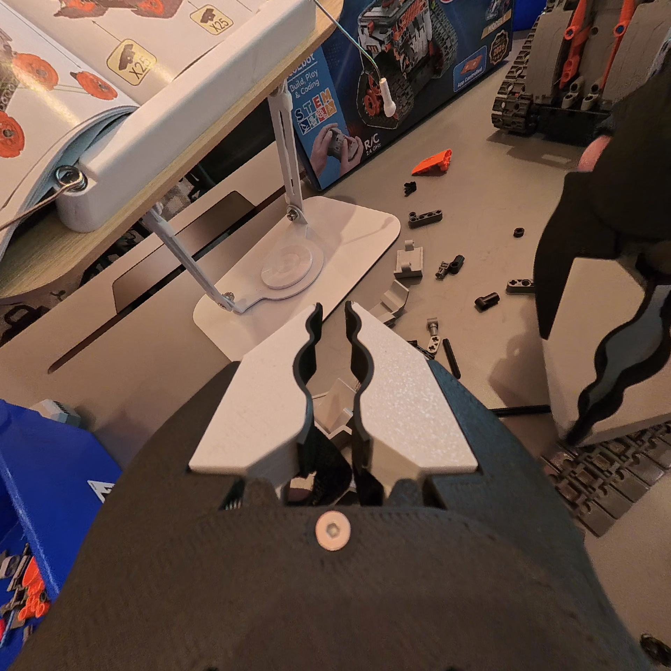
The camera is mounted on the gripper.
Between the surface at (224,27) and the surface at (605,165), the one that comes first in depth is the surface at (605,165).
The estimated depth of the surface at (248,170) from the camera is 19.7 inches.
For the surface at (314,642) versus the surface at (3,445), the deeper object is the surface at (3,445).
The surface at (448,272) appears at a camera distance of 9.7 inches.
